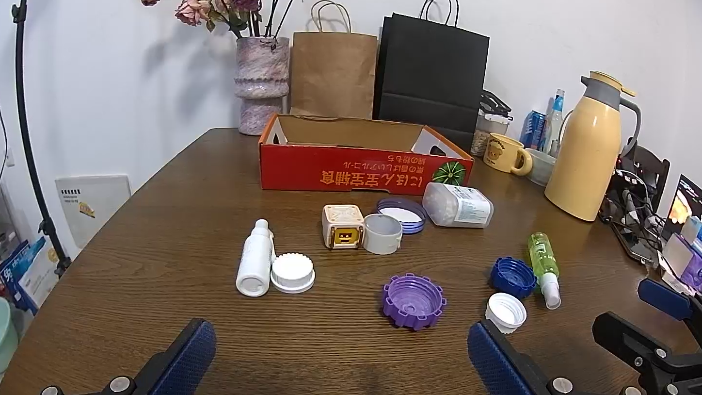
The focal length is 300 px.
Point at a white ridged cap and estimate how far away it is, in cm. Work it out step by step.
Location: (293, 274)
Edge pixels: (271, 273), (314, 273)
Span in pixels = 314 − 271 = 43 px
Actual span ≈ 3.8 cm
Distance from the camera = focal length × actual span ÷ span in pixels = 300 × 3.8 ÷ 43 = 26.5 cm
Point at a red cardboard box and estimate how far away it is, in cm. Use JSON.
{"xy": [303, 154], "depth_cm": 39.6}
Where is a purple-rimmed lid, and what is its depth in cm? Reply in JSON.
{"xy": [414, 301], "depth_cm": 24.8}
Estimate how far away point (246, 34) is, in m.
0.57
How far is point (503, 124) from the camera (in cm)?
67.0
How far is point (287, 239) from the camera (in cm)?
32.6
